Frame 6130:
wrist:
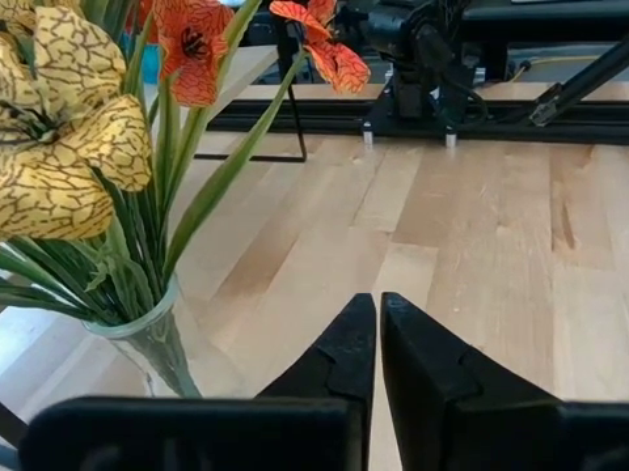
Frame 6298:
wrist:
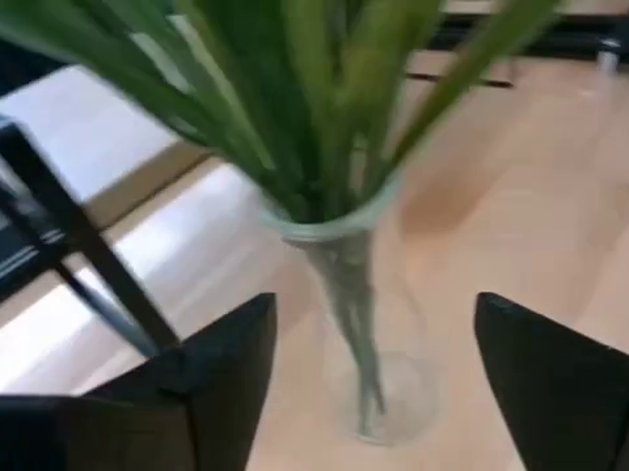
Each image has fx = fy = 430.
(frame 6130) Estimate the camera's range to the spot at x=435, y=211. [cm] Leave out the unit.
43.4

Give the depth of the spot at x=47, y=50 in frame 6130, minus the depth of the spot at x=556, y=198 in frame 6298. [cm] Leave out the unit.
-23.4

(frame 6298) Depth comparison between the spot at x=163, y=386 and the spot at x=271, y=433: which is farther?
spot at x=271, y=433

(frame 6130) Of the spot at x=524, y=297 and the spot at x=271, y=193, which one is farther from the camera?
spot at x=271, y=193

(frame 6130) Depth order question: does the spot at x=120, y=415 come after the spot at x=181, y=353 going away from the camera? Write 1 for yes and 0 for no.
0

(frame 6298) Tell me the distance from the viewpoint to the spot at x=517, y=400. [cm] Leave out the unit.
8.3

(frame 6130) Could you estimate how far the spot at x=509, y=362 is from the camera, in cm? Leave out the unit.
29.4

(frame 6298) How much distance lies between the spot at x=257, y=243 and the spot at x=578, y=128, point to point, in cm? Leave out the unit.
29.1

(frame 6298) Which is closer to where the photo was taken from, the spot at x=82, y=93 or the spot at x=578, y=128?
spot at x=82, y=93

